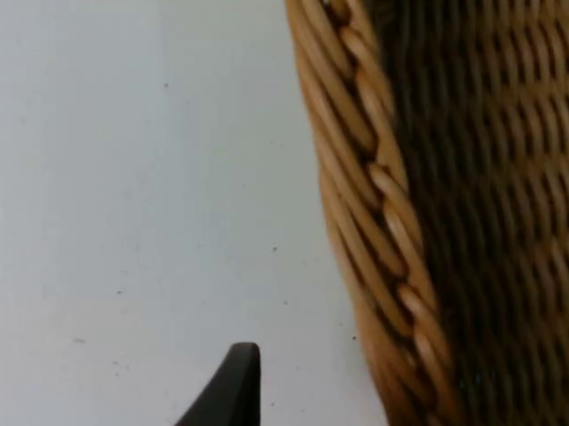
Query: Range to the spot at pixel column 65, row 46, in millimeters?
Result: About 155 mm from the camera.
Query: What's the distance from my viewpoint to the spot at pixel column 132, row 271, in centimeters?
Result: It's roughly 15.5 cm from the lens.
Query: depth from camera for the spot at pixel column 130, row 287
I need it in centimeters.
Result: Around 15.5 cm.
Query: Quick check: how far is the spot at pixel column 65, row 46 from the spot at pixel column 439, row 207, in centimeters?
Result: Close to 11.6 cm.
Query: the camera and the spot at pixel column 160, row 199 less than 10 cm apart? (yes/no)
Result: No.
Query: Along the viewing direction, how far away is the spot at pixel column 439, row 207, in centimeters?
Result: I'd estimate 16.4 cm.
